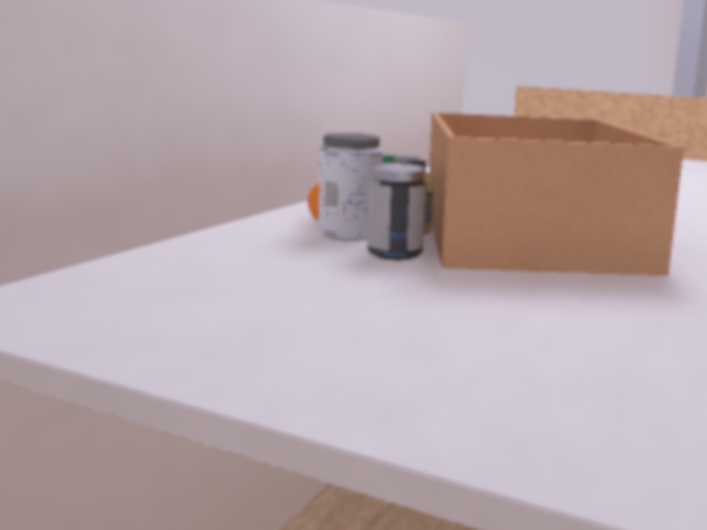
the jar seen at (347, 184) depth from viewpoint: 1080mm.
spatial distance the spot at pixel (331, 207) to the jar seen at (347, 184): 43mm.
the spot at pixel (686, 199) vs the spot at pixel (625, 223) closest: The spot at pixel (625, 223).
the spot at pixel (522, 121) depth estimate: 1307mm.
